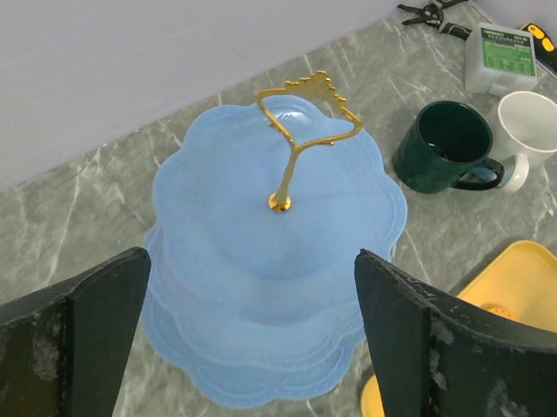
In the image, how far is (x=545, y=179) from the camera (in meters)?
0.525

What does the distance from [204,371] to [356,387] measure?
0.159 m

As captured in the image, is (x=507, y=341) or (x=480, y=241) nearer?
(x=507, y=341)

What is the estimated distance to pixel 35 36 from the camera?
332 millimetres

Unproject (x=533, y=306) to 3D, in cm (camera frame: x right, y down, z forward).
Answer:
(29.8, 11.5, 44.5)

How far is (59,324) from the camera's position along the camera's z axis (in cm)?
8.3

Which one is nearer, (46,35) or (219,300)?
(219,300)

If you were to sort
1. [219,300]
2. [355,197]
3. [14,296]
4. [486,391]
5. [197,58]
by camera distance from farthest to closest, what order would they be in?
[197,58] → [14,296] → [355,197] → [219,300] → [486,391]

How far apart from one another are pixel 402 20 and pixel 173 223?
1.908 ft

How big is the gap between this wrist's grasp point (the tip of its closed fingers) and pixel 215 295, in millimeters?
73

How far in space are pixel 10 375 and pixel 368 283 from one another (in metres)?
0.103

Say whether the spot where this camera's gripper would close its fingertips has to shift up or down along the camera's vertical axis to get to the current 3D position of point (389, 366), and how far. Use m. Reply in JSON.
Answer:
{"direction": "down", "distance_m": 0.027}

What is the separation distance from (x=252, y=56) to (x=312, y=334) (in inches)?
15.27

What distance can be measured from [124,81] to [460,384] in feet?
1.482

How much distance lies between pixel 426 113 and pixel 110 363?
437mm

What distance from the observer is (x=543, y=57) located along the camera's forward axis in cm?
63.6

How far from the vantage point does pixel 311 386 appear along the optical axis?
14.83 inches

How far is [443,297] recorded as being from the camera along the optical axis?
0.314ft

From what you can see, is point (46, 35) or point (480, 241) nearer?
point (46, 35)

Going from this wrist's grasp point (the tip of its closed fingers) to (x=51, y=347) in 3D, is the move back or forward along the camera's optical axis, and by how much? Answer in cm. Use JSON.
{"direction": "back", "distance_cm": 6.9}

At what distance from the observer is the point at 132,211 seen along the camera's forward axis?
0.445m

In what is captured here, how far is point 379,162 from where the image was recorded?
258mm

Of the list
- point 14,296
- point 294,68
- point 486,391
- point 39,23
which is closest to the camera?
point 486,391

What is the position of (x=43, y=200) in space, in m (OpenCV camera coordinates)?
(-0.282, -0.010, 0.439)

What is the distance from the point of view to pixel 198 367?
37.0 centimetres

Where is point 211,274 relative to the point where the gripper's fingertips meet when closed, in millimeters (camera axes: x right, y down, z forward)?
(-27, 20, 68)

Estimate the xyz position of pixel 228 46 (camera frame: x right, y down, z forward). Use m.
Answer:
(-0.065, -0.209, 0.481)
